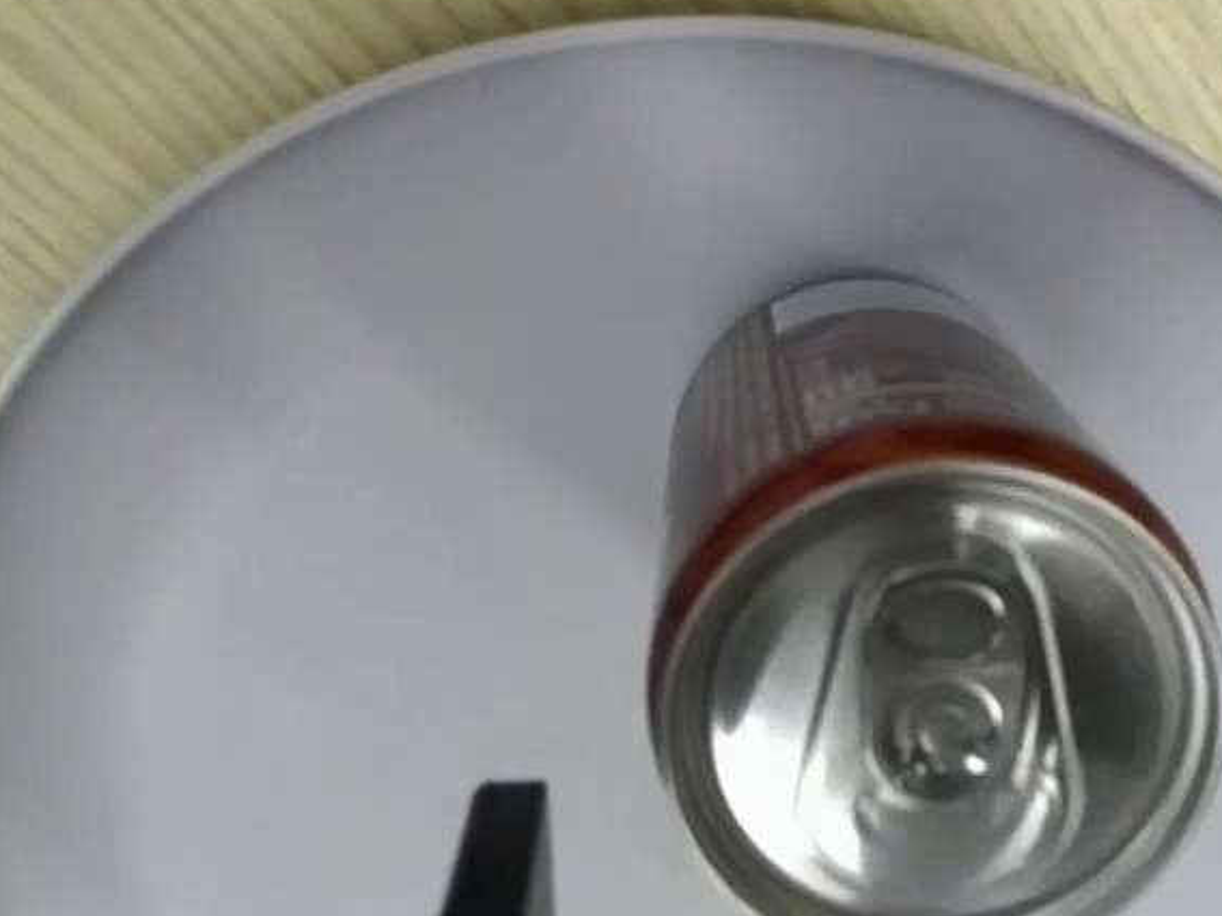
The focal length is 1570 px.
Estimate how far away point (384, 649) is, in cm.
26.3
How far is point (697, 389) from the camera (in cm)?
22.3
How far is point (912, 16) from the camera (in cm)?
22.2
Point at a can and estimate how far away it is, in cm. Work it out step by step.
Pixel: (938, 688)
Opposite edges: (691, 834), (1099, 456)
Size in the image = √((1099 − 691)² + (834 − 456)²) = 556 px
True size ≈ 5.3 cm
Distance = focal length × true size ÷ size in the image = 1570 × 5.3 ÷ 556 = 15.0 cm
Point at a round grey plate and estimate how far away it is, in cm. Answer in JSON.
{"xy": [279, 617], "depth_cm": 26.2}
